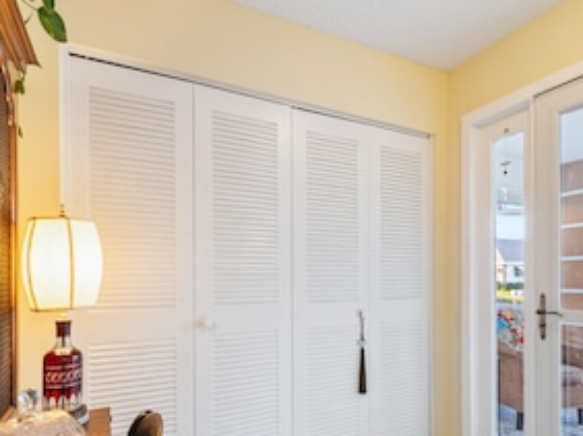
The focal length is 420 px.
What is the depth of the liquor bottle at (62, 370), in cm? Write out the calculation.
Edges: (65, 317), (65, 410)
Physical span ≈ 30.8 cm
Span in the image = 410 - 317 = 93 px
Depth = focal length × physical span / span in the image = 420 × 30.8 / 93 = 139.1 cm
